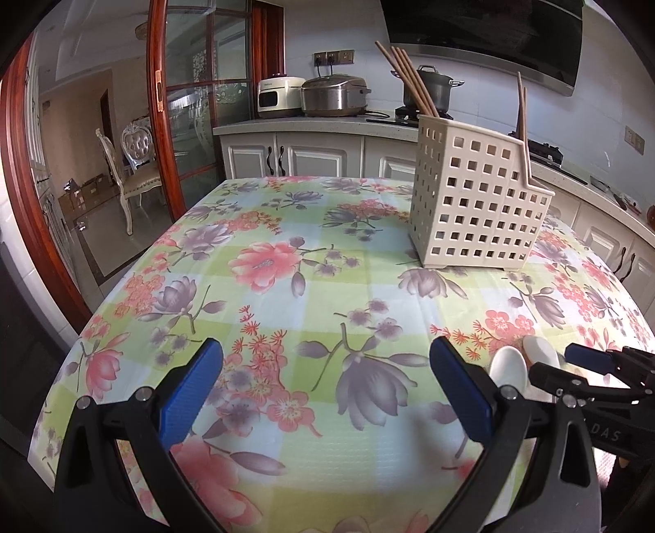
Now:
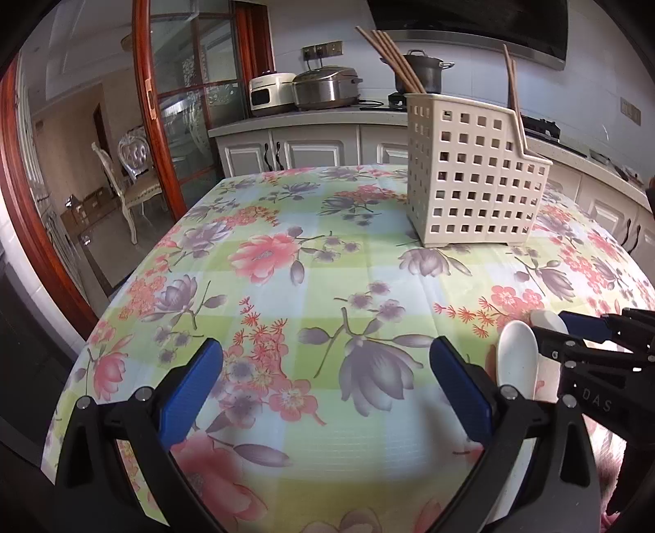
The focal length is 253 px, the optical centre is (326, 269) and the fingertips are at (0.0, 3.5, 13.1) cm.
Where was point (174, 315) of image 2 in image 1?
[172, 317]
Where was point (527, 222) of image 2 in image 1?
[525, 249]
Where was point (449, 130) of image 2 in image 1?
[459, 156]
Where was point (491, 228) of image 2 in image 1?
[489, 253]
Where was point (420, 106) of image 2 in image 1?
[432, 130]
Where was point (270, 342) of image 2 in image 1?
[270, 352]
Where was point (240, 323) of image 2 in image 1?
[239, 331]
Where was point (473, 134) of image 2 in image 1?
[482, 162]
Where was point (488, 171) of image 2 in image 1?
[492, 198]
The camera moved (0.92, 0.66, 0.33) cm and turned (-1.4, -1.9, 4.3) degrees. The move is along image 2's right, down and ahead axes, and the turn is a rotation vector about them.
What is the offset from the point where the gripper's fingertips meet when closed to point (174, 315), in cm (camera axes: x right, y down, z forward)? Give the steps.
In image 1: (172, 317)
Lens distortion: large, but it mostly cancels out here
Without the rotation = (172, 317) rotated by (1.4, 1.9, -4.3) degrees = (188, 321)
Parallax in x = 188 - 174 = 14 px
Pixels from centre = 188 - 326 = -138 px
Depth = (focal length × move right - pixels from centre × move ahead) / parallax = (253 × 0.92 - (-138) × 0.33) / 14 = (232.76 - (-45.54)) / 14 = 278.3 / 14 = 19.9 cm
Right of the camera ≈ -13.9 cm
Down from the camera ≈ 4.2 cm
Offset = (right, down, depth) - fingertips = (-13.9, 4.2, 19.9) - (0.0, 3.5, 13.1) = (-13.9, 0.7, 6.8) cm
Between the fingers? no
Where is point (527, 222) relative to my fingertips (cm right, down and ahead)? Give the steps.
In image 1: (525, 249)
Lens distortion: too large to triangulate
Depth by eye ≈ 21.0 cm
Right of the camera ≈ 22.2 cm
Down from the camera ≈ -5.3 cm
Offset = (right, down, depth) - fingertips = (22.2, -5.3, 21.0) - (0.0, 3.5, 13.1) = (22.2, -8.8, 7.9) cm
Between the fingers? no
